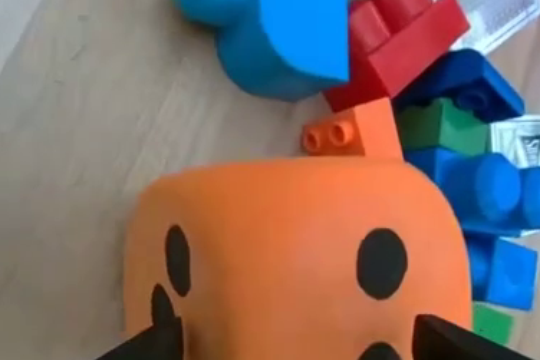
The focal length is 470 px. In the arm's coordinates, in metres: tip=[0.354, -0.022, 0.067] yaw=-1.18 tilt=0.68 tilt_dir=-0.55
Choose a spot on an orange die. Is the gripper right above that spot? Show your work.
Orange die: at (293, 260)
Where the gripper would land: (296, 331)
Error right in the image ≈ -0.010 m
Error up in the image ≈ 0.016 m
Image right, in the arm's axes = (cos(yaw), sin(yaw)) = (cos(-1.18), sin(-1.18)) = (0.381, -0.925)
Image up, in the arm's axes = (-sin(yaw), cos(yaw)) = (0.925, 0.381)
Move = error right * image right + error up * image up = -0.010 * (0.381, -0.925) + 0.016 * (0.925, 0.381) = (0.011, 0.015) m
Target = tip + move = (0.354, -0.022) + (0.011, 0.015) = (0.365, -0.007) m
Distance to move = sqrt(0.011^2 + 0.015^2) = 0.019 m
Lined up (within 0.02 m)? 0.019 < 0.02, so yes
